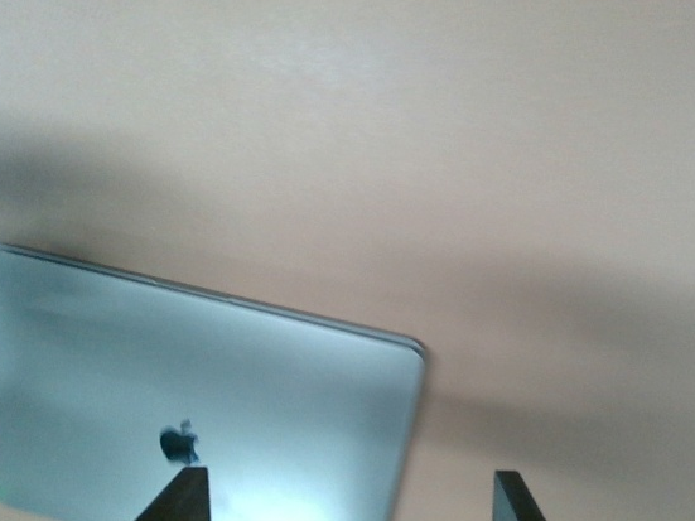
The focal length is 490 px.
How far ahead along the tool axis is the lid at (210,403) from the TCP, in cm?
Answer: roughly 16.4 cm
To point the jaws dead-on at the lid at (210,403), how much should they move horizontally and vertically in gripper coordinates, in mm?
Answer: left: 108 mm; down: 26 mm
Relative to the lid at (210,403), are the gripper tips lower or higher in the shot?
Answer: lower
